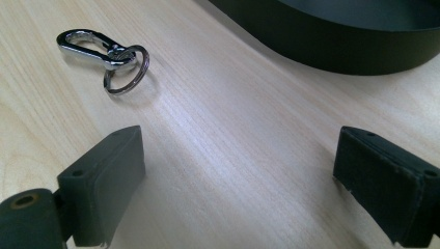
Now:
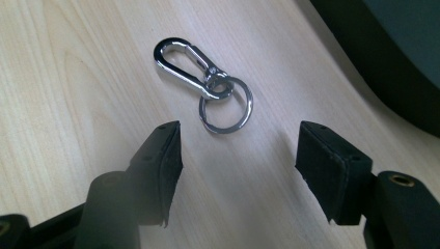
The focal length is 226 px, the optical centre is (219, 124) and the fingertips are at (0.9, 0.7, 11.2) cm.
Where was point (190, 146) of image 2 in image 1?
[93, 116]
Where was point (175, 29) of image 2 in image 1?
[84, 26]
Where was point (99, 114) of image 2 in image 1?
out of view
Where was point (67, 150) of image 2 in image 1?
out of view
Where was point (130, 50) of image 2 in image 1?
[39, 47]
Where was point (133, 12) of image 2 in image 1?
[45, 20]
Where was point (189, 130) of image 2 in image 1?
[93, 102]
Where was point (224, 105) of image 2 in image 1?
[128, 74]
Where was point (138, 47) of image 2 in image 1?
[48, 44]
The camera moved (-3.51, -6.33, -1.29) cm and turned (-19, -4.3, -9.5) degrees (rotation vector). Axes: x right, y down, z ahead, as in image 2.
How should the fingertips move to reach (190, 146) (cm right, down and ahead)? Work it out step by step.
In image 1: (93, 116)
Lens distortion: small
With the camera's turn undone = (93, 116) rotated by (19, 4.3, 9.5) degrees = (114, 18)
Shift in y = 18 − 146 = -128 px
Pixels from centre = 18 − 124 = -106 px
Depth = (focal length × move down − pixels from centre × move ahead) / shift = (226 × (-6.33) − (-106) × (-1.29)) / (-128) = (-1430.58 − 136.74) / (-128) = -1567.32 / (-128) = 12.2 cm
Right of the camera = (x − centre x) × depth / focal length = (190 − 219) × 12.2 / 226 = -1.6 cm
Down from the camera = (y − centre y) × depth / focal length = (146 − 124) × 12.2 / 226 = 1.2 cm
From the fingertips = (right, down, depth) − fingertips = (-1.6, 1.2, 12.2) − (0.9, 0.7, 11.2) = (-2.5, 0.5, 1.0) cm
If I closed now, would that point be between the fingertips? maybe
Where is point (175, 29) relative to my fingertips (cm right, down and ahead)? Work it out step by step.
In image 1: (84, 26)
Lens distortion: small
With the camera's turn undone = (84, 26) rotated by (19, 4.3, 9.5) degrees = (104, -102)
Shift in y = -102 − 29 = -131 px
Pixels from centre = -102 − 124 = -226 px
Depth = (focal length × move down − pixels from centre × move ahead) / shift = (226 × (-6.33) − (-226) × (-1.29)) / (-131) = (-1430.58 − 291.54) / (-131) = -1722.12 / (-131) = 13.1 cm
Right of the camera = (x − centre x) × depth / focal length = (175 − 219) × 13.1 / 226 = -2.6 cm
Down from the camera = (y − centre y) × depth / focal length = (29 − 124) × 13.1 / 226 = -5.5 cm
From the fingertips = (right, down, depth) − fingertips = (-2.6, -5.5, 13.1) − (0.9, 0.7, 11.2) = (-3.5, -6.2, 1.9) cm
If I closed now, would that point be between the fingertips? no
